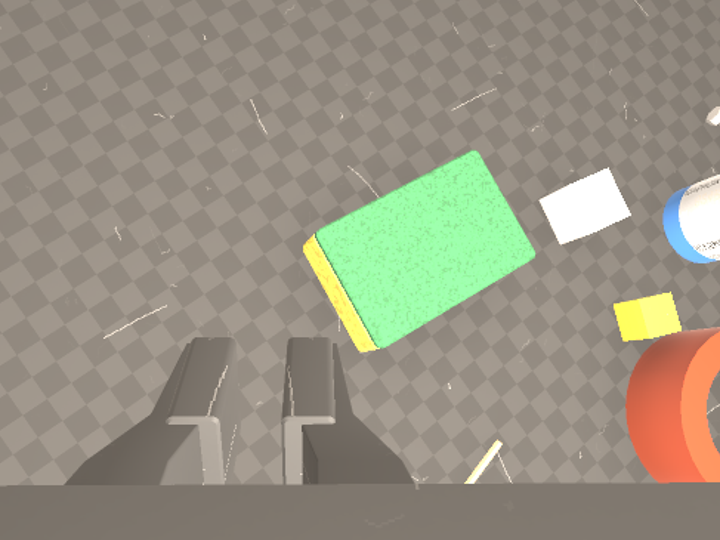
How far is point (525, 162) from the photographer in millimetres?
447

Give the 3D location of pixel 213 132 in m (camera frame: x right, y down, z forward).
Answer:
(-0.088, -0.082, 0.390)

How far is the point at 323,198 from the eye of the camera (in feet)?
1.320

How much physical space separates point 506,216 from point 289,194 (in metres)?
0.129

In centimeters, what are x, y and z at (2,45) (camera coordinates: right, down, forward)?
(-20.3, -12.8, 36.4)

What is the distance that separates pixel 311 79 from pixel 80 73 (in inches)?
5.40

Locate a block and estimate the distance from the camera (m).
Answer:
(584,206), 0.414 m

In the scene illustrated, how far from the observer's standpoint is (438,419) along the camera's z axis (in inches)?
15.70

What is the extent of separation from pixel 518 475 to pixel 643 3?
13.94 inches

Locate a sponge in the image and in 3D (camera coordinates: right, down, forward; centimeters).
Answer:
(417, 252), at (3.2, -1.0, 36.9)

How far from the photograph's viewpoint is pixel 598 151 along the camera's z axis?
464 mm

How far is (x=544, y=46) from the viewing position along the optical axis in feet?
1.532

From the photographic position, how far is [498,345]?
41.8 centimetres

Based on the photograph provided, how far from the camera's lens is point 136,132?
37.7 cm

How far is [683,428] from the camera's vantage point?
38.9cm

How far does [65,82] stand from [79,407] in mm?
184
